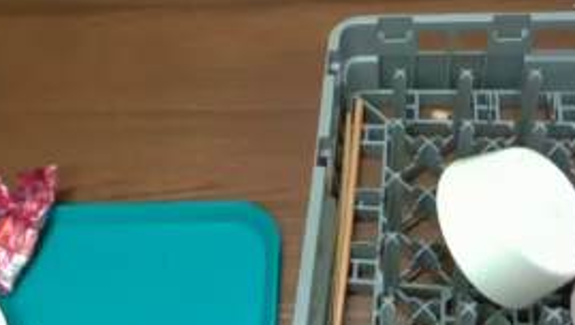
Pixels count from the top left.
Question: The spot at (420,146): less than 40 cm from camera? Reply YES or NO.
Answer: NO.

Question: How much distance separates the camera from the spot at (199,26) in centimeters? Roughly is fine. Tell me briefly.
Answer: Somewhere near 81 cm.

Question: What is the distance between the camera and the spot at (484,311) in centimeters? Roughly is fine. Tell me briefly.
Answer: About 54 cm.

Question: Can you tell if the spot at (112,120) is more than 100 cm away from the camera? Reply YES or NO.
Answer: NO.

Question: Judging from the image, how far is the spot at (420,146) from the spot at (274,28) in centimeters? Roughly is fine. Answer in a sentence.
Answer: They're about 24 cm apart.

Question: is the spot at (529,315) more distant from the lens than the spot at (336,1)
Reply YES or NO.
Answer: NO.

Question: From the camera, how far is the spot at (274,28) in centimeters? Roughly is fine. Tell me briefly.
Answer: Roughly 79 cm from the viewpoint.

Question: How far is the spot at (529,315) from the spot at (484,311) in centimeters? Roughly is fine. Tell me briefly.
Answer: Around 3 cm.

